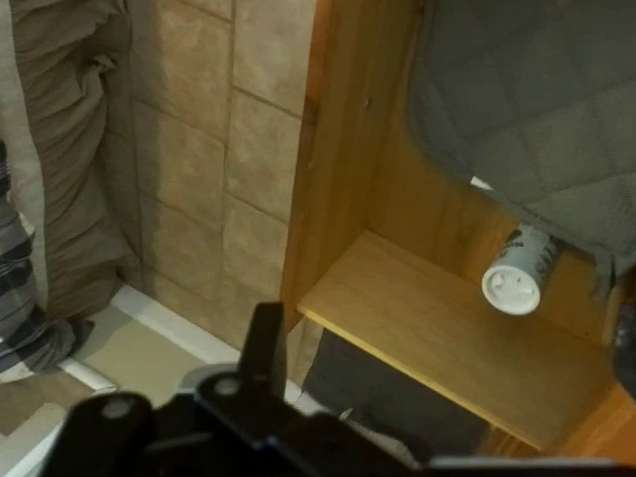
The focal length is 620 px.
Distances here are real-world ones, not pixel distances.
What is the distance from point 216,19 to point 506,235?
1056mm

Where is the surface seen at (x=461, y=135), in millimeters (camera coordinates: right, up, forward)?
(110, 79, 472)

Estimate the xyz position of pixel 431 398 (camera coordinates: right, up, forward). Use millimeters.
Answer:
(303, -425, 1631)

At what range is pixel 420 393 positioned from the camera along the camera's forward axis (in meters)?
1.644

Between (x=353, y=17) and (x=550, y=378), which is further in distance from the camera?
(x=550, y=378)

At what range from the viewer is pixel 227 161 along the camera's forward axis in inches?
63.36

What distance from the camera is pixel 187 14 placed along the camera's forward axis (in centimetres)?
141.0

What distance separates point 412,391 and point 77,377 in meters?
1.036

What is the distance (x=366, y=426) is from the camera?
72.72 inches

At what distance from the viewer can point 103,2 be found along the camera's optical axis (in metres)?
1.484

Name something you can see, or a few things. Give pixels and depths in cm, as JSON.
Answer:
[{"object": "quilted mat", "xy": [588, 96], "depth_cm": 39.2}, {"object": "drawer", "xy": [453, 340], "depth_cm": 51.2}]

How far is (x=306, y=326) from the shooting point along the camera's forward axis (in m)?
1.783

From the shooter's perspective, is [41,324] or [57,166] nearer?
[57,166]

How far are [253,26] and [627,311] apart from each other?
1.289 m

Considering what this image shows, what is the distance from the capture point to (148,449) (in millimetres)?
105

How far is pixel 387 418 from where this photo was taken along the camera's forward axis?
5.817ft

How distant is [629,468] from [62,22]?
1575mm

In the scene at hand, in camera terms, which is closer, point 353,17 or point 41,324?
point 353,17
